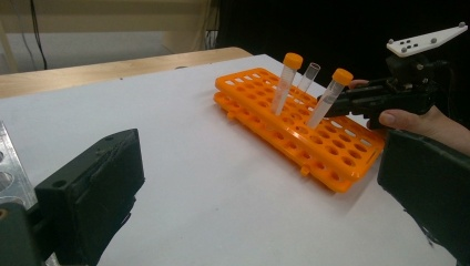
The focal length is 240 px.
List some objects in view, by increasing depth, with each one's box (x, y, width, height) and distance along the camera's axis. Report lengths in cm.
1. metal plate with holes: [0, 121, 37, 87]; 14.8 cm
2. clear open test tube: [272, 53, 31, 62]; 27.9 cm
3. orange test tube rack: [214, 68, 171, 125]; 29.5 cm
4. clear open test tube: [297, 62, 23, 30]; 31.7 cm

